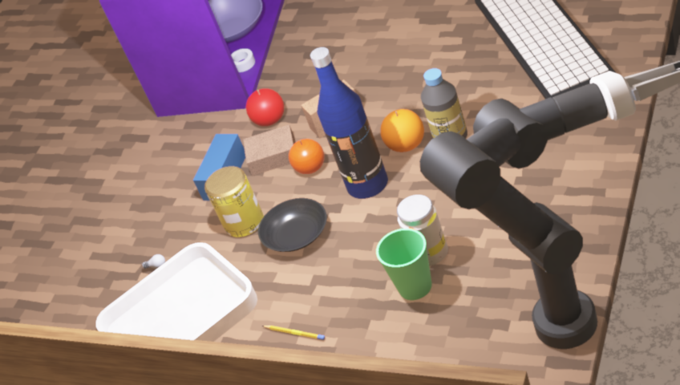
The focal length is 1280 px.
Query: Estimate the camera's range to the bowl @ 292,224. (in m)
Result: I'd estimate 2.22 metres.
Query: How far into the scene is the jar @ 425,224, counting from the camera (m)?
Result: Around 2.01 metres.
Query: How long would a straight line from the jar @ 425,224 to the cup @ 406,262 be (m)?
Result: Straight line: 0.08 metres.
